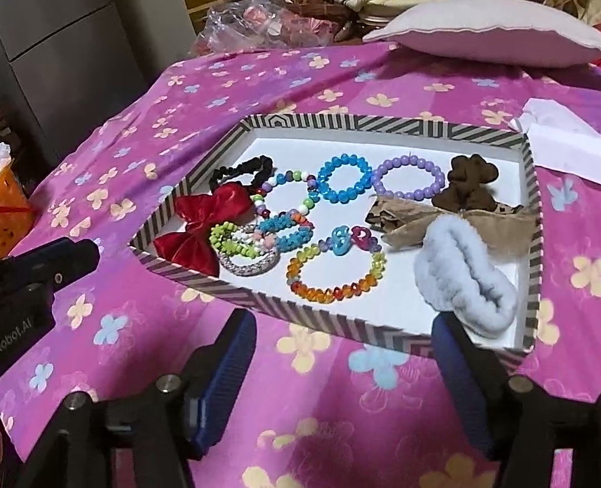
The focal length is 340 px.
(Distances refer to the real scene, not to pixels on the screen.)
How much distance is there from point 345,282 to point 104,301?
24.5 cm

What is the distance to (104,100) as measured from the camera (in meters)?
1.172

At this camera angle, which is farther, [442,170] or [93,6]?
[93,6]

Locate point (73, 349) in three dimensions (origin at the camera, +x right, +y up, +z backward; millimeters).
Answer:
(-231, -107, -274)

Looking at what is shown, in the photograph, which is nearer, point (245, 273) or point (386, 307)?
point (386, 307)

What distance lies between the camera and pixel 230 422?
202mm

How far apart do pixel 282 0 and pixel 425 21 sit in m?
0.580

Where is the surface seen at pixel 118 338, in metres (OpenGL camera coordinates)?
(-0.168, -0.087, -0.271)

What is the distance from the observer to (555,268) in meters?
0.206

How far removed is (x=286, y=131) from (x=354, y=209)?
0.531 ft

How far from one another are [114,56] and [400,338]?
60.72 inches

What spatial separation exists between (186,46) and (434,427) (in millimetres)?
1765

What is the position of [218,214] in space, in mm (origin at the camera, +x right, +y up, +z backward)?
(-78, 27, -315)

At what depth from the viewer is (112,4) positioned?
1.012 m

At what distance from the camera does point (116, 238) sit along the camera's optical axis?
0.373 meters

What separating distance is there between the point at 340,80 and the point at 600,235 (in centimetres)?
43.8

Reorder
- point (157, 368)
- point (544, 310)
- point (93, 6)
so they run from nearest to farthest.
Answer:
point (544, 310), point (157, 368), point (93, 6)

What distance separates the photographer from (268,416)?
20.0cm

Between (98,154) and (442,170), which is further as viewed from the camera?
(98,154)

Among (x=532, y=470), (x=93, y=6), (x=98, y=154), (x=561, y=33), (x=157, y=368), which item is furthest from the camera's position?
(x=93, y=6)

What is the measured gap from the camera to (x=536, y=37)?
0.328 metres

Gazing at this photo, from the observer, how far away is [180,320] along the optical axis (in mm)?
270

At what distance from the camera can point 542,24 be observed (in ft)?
1.020
